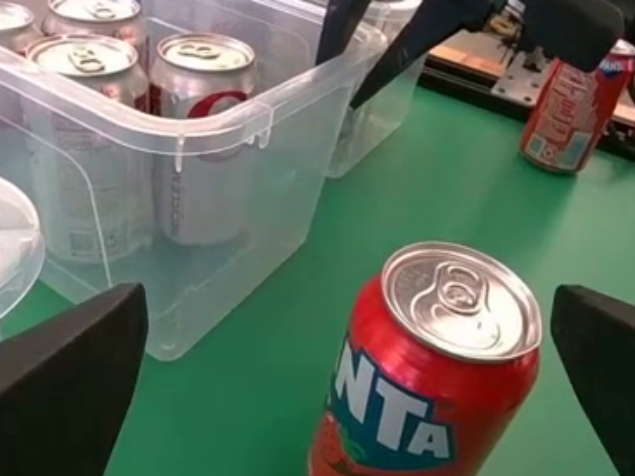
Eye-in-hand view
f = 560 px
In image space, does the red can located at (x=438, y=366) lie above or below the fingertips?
The red can located at (x=438, y=366) appears below the fingertips in the picture.
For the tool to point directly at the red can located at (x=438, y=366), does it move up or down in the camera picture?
Down in the wrist-cam view.
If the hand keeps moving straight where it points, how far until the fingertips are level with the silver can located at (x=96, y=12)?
25.2 centimeters more.
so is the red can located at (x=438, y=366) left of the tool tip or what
Nope
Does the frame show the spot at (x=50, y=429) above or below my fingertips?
The spot at (x=50, y=429) appears below the fingertips in the frame.
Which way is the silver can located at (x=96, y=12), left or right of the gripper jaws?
The silver can located at (x=96, y=12)? left.
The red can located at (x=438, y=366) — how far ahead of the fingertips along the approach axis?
About 4.4 centimeters along the axis.
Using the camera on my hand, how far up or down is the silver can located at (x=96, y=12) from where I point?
You need 5.2 centimeters up.
